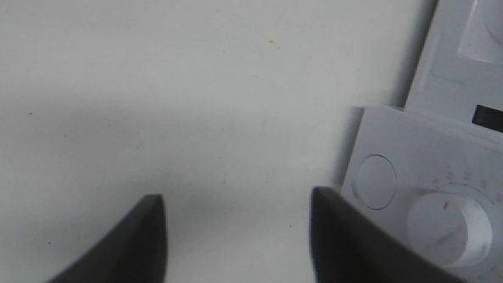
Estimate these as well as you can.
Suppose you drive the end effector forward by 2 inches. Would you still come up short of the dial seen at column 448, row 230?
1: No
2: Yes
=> 2
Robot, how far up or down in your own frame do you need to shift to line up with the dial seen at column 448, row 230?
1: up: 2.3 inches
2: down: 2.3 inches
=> 2
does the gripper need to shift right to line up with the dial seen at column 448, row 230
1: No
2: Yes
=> 2
